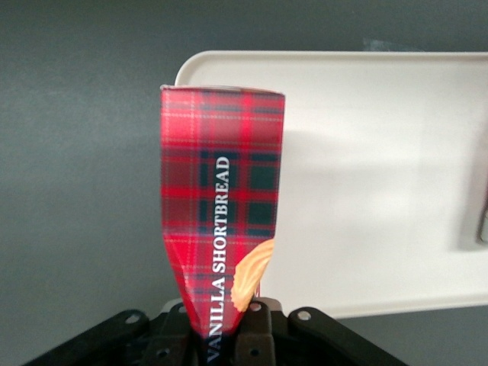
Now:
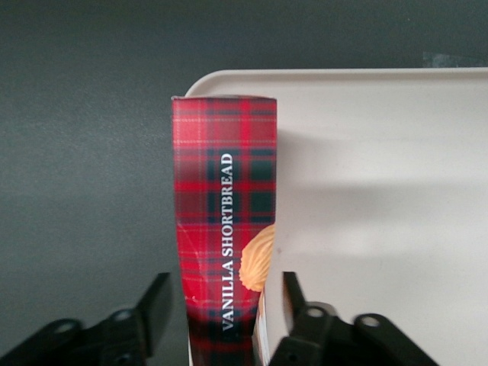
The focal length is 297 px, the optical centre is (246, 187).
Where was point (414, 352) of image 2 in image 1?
on the gripper
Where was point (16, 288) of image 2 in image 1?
[48, 224]
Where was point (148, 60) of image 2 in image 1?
[147, 41]
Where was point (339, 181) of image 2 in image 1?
[299, 139]
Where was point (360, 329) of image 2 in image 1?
on the gripper
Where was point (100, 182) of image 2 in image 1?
[112, 140]
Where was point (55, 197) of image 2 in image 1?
[75, 152]
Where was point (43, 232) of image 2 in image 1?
[67, 180]
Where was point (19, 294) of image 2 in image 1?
[51, 229]
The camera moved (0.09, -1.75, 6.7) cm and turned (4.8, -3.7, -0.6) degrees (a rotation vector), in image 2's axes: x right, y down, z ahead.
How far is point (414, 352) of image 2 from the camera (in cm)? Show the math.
Match in image 1: it moves with the camera, so can't triangulate
Estimated depth ≈ 8.8 cm
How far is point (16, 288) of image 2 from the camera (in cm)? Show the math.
Match in image 1: (48, 224)
Lens distortion: small
Corrected for the turn = (48, 224) rotated by (-4.8, 3.7, 0.6) degrees = (72, 246)
Parallax in x = 72 - 16 = 56 px
Pixels from centre = 72 - 246 = -174 px
Depth = (focal length × move right - pixels from centre × move ahead) / parallax = (297 × 0.09 - (-174) × 6.7) / 56 = (26.73 - (-1165.8)) / 56 = 1192.53 / 56 = 21.3 cm
